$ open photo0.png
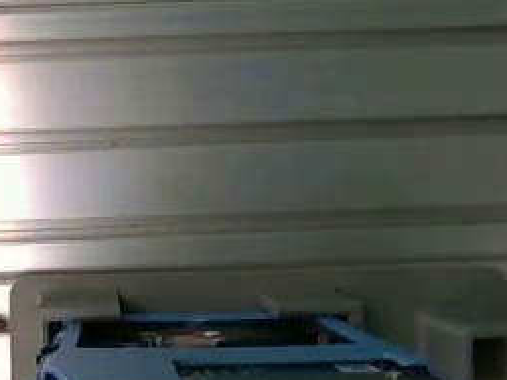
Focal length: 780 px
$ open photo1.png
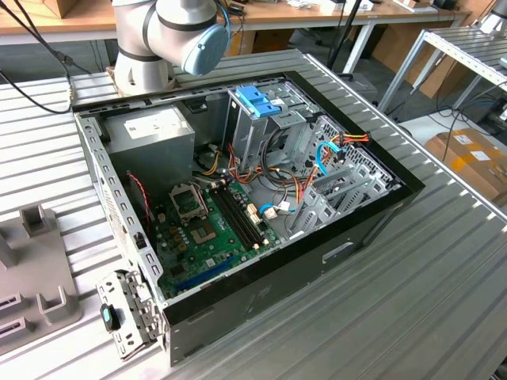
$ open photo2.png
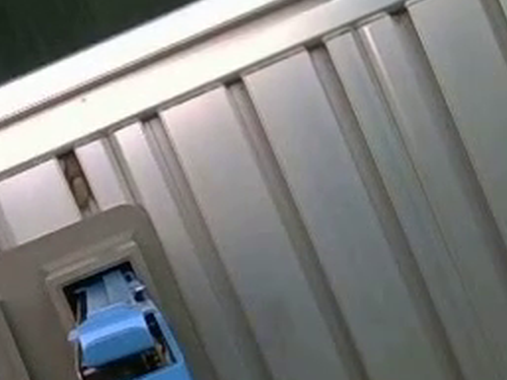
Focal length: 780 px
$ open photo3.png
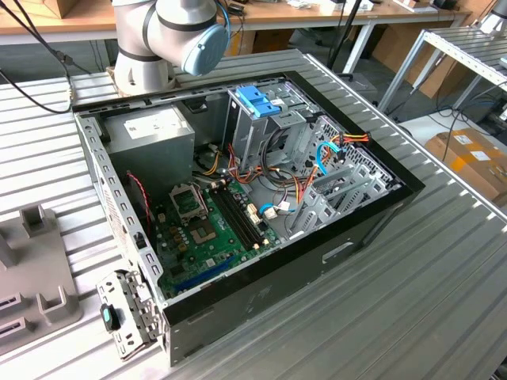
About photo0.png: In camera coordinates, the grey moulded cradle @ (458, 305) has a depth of 361 mm.
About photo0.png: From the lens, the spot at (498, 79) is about 370 mm away.
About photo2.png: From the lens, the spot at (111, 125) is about 336 mm away.
